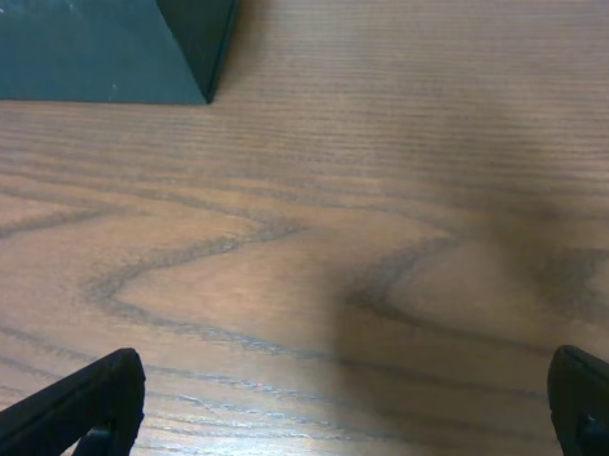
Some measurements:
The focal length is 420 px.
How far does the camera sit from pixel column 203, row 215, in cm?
About 23.6 centimeters from the camera.
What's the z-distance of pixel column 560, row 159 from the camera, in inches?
8.6 inches.
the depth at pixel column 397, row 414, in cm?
That's 18.3 centimeters.
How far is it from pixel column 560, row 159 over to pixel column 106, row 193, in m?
Roughly 0.257 meters in a straight line.
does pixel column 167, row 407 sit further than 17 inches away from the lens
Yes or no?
no
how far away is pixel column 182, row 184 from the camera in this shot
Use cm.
Estimated at 24.6 centimeters.
